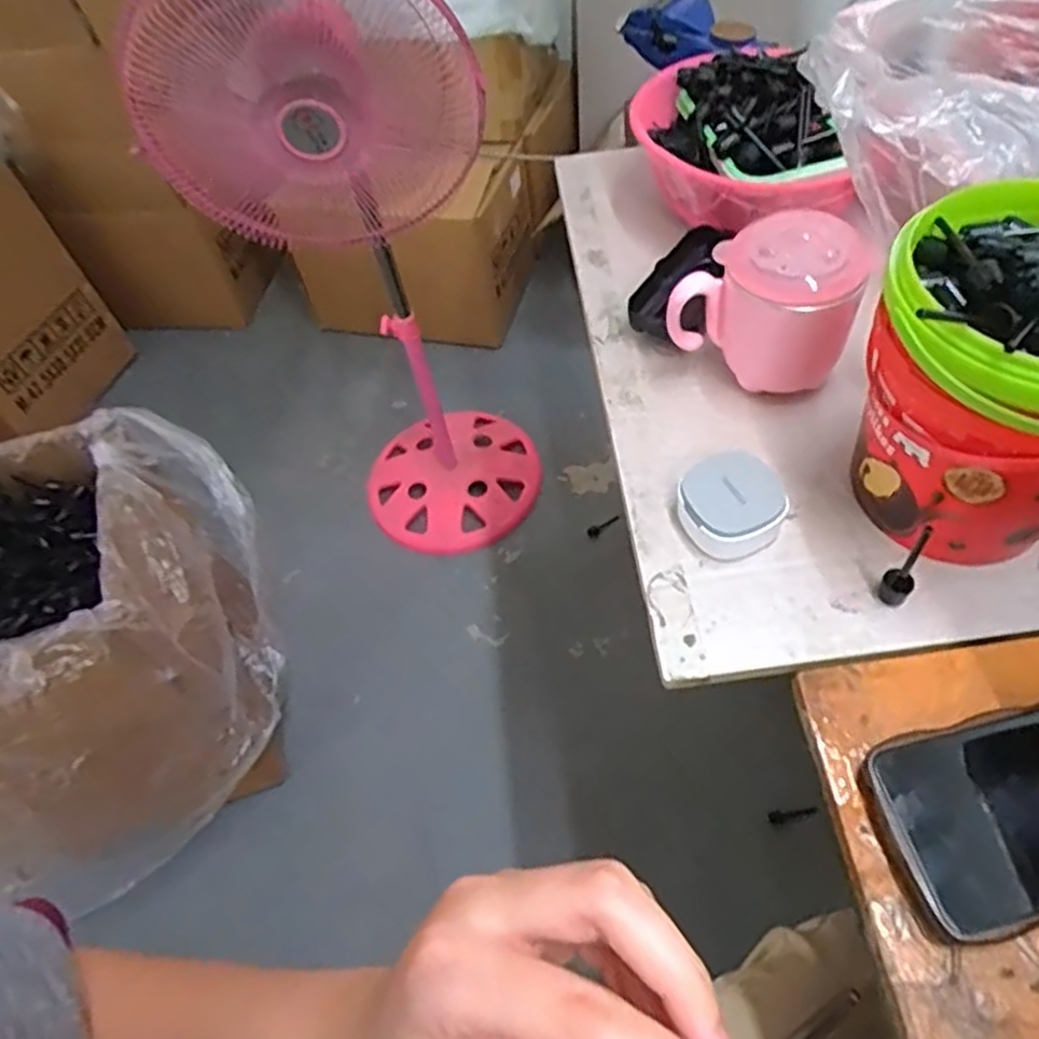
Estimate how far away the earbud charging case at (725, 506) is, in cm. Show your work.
Endpoints: (675, 506), (789, 506)
True size ~ 6.4 cm
Size in the image = 789 - 675 = 114 px
Focal length ~ 770 px
Depth = focal length * true size / size in the image = 770 * 6.4 / 114 = 43.2 cm
